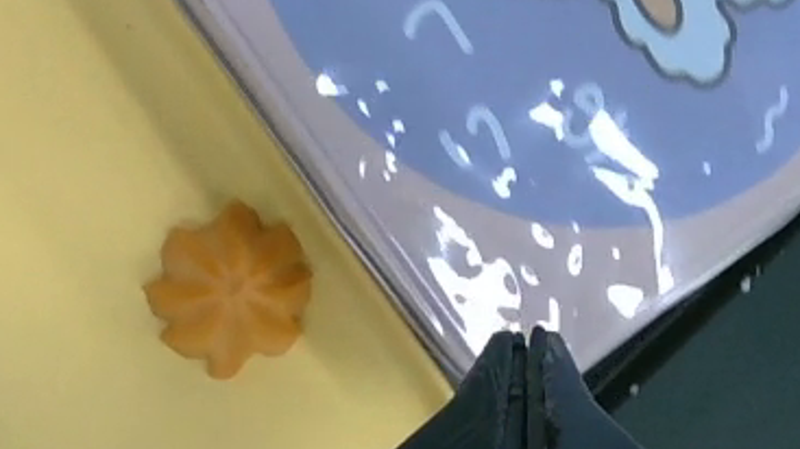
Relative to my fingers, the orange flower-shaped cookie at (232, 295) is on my left.
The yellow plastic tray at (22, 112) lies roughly 15.2 centimeters from the fingertips.
